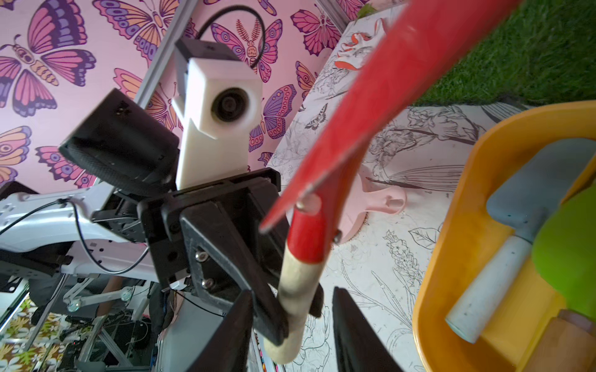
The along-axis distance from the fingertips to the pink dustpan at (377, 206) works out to 197mm.
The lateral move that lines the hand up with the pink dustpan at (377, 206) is 121mm to the right.
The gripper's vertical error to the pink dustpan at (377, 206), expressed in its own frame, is 78mm down.
